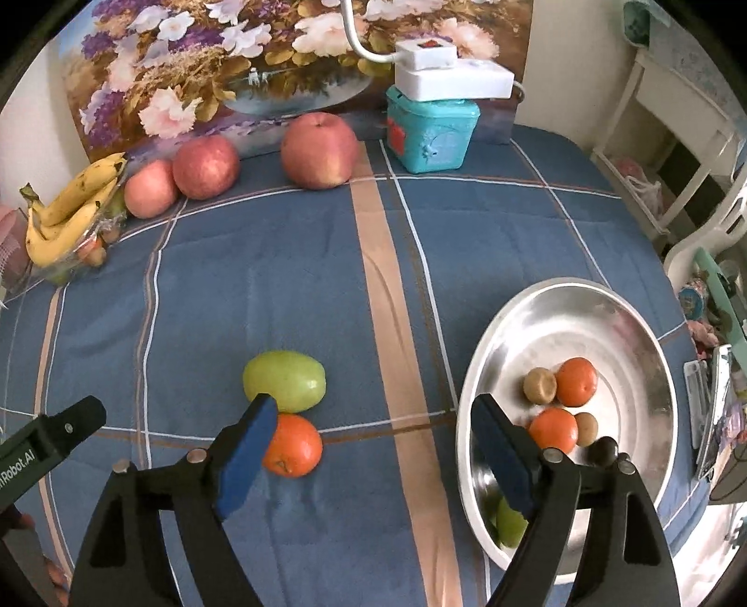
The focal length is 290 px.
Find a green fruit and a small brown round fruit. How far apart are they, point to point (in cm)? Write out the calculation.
Green fruit: at (292, 378), depth ≈ 15.5 cm
Small brown round fruit: at (540, 384), depth ≈ 16.6 cm
Offset in the image plane ≈ 15.9 cm
Depth offset = 16.6 - 15.5 = 1.1 cm
Distance = sqrt(offset in the image plane^2 + depth offset^2) = sqrt(15.9^2 + 1.1^2) = 15.9 cm
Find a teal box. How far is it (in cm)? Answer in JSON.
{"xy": [429, 136], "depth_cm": 22.9}
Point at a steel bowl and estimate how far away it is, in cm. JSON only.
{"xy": [556, 321], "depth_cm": 19.9}
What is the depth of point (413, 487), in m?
0.158
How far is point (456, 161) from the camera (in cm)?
26.9
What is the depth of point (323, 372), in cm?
16.9
